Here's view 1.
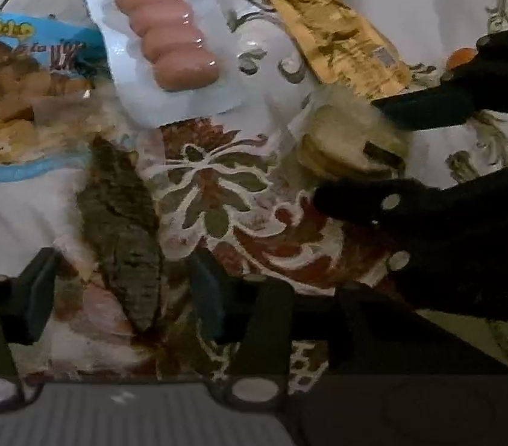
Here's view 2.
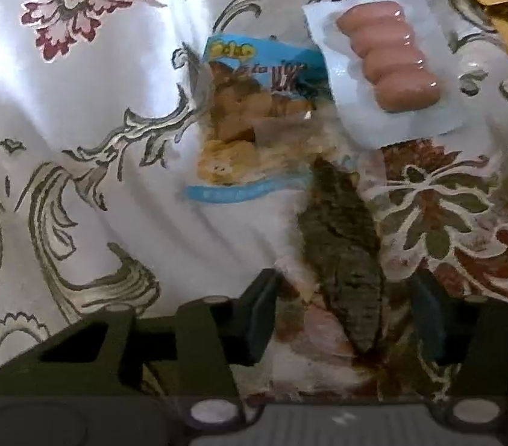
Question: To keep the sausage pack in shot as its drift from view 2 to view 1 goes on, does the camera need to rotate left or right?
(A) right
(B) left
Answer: (B)

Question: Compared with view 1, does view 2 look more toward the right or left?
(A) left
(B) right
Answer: (A)

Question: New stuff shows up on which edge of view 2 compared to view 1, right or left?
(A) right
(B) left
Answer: (B)

